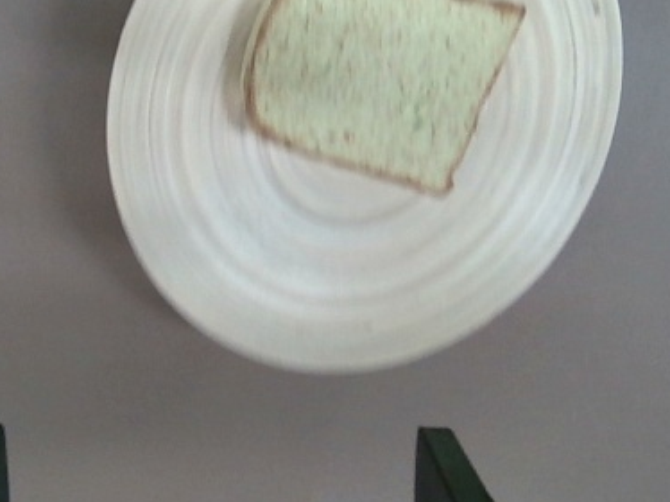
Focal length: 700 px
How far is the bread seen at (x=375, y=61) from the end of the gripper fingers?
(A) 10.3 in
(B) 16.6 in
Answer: (A) 10.3 in
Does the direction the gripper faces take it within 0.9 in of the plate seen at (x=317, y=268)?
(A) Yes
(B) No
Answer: (B) No
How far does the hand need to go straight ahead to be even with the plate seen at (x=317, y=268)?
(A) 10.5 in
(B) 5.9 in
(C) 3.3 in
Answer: (A) 10.5 in
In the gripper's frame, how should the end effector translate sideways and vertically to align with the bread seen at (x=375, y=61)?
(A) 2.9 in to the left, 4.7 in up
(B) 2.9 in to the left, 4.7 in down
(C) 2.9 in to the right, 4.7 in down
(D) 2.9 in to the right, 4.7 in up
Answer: (D) 2.9 in to the right, 4.7 in up
